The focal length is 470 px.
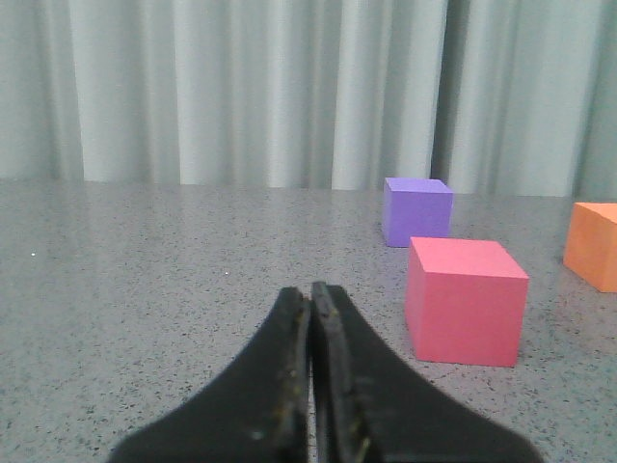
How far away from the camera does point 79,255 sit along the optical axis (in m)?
0.45

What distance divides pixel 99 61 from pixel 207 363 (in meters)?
0.54

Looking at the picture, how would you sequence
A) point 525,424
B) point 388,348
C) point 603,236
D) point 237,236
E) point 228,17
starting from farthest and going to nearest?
point 228,17 → point 237,236 → point 603,236 → point 525,424 → point 388,348

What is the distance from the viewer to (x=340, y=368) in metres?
0.08

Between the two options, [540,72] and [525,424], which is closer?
[525,424]

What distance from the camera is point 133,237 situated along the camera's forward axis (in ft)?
1.61

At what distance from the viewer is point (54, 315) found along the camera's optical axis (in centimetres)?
33.8

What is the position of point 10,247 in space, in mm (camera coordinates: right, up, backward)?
(-288, -36, -459)

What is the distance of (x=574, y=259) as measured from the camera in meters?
0.44

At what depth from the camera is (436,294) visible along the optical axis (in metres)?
0.28

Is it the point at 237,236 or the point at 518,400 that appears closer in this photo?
the point at 518,400

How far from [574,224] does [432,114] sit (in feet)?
0.98

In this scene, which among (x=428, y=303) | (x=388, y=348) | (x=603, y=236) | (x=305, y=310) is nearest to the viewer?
(x=388, y=348)

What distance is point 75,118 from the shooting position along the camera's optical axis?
700 millimetres

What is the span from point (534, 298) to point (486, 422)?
1.180ft

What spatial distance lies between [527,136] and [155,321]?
60.7cm

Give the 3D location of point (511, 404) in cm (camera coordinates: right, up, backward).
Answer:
(11.1, -10.6, -26.1)

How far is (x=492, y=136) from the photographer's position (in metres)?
0.71

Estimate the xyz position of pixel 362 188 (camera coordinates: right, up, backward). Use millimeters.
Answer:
(81, 33, -725)

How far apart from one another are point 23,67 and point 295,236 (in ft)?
1.62

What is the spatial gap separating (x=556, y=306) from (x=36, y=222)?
525mm

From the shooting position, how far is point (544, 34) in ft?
2.19

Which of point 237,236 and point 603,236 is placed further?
point 237,236
